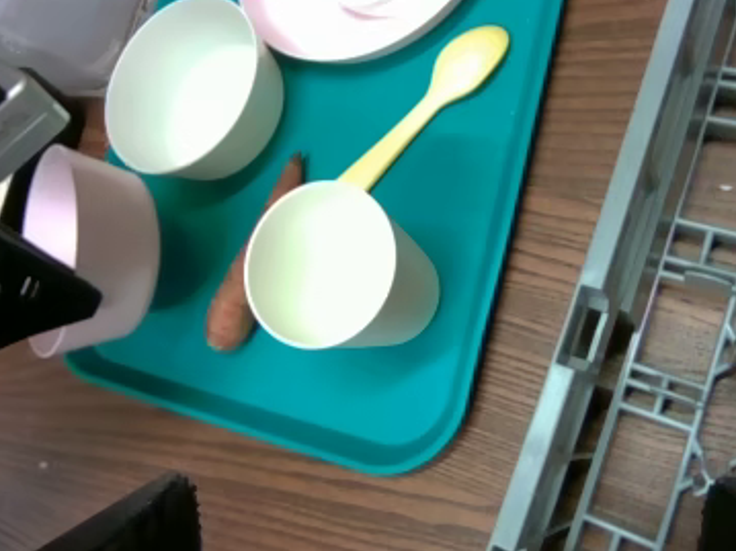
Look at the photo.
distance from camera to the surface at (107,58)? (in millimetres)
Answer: 506 mm
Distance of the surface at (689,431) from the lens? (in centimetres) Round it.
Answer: 28 cm
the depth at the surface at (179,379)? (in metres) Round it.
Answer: 0.43 m
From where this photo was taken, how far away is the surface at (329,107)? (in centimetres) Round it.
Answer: 42 cm
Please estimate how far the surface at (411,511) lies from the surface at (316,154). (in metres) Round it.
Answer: 0.22 m
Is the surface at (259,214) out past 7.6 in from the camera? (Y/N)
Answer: Y
